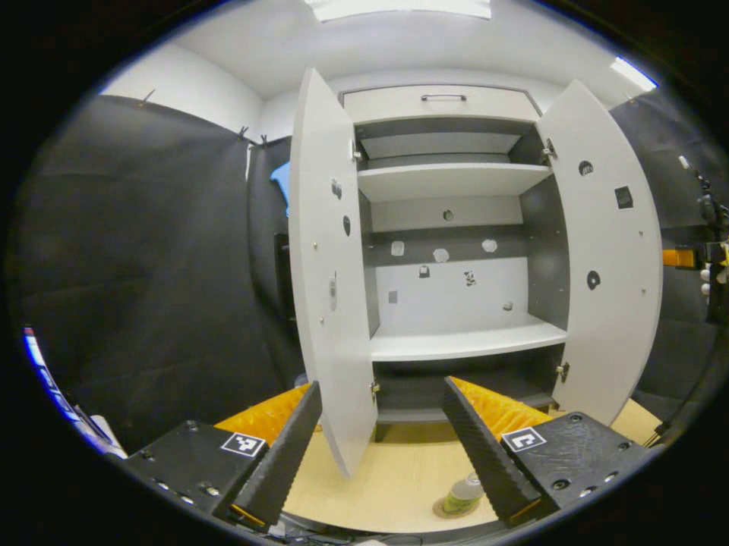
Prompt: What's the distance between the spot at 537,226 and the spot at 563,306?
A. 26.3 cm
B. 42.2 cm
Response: A

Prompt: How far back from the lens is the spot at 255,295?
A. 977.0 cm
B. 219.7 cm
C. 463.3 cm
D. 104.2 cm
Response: D

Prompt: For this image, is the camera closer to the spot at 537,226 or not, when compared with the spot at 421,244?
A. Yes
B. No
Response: A

